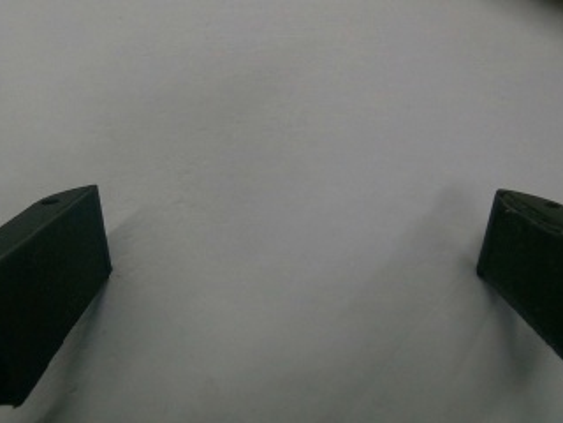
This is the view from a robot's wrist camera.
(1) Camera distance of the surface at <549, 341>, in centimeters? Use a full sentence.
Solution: The estimated depth of the surface at <549, 341> from the camera is 6.9cm.
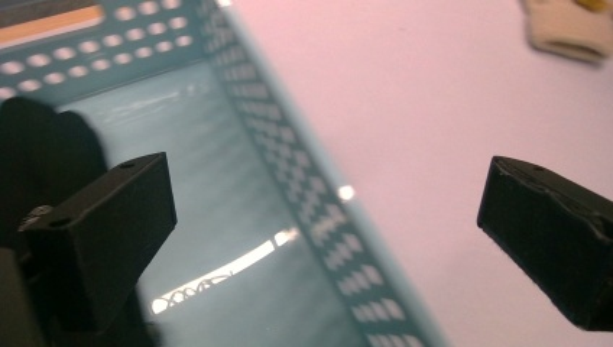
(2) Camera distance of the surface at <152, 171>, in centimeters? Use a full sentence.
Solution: The estimated depth of the surface at <152, 171> from the camera is 7.6cm.
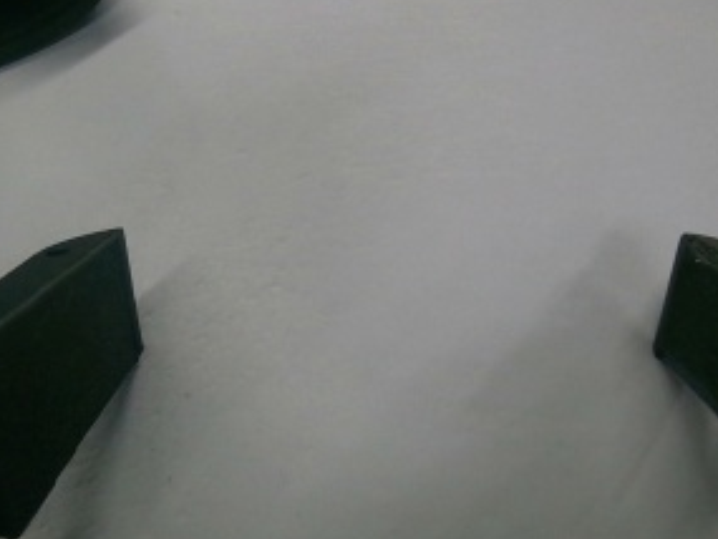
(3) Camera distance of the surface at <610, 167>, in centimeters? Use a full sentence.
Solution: The estimated depth of the surface at <610, 167> from the camera is 11.6cm.
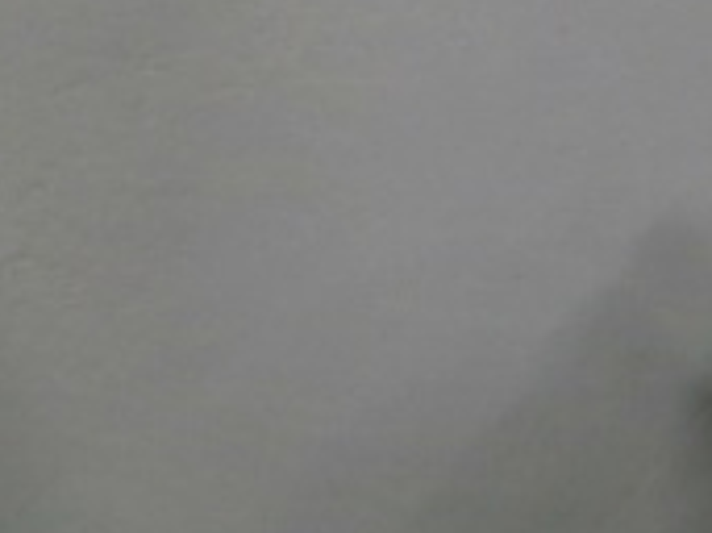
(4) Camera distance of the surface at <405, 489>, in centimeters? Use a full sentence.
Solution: The estimated depth of the surface at <405, 489> from the camera is 9.6cm.
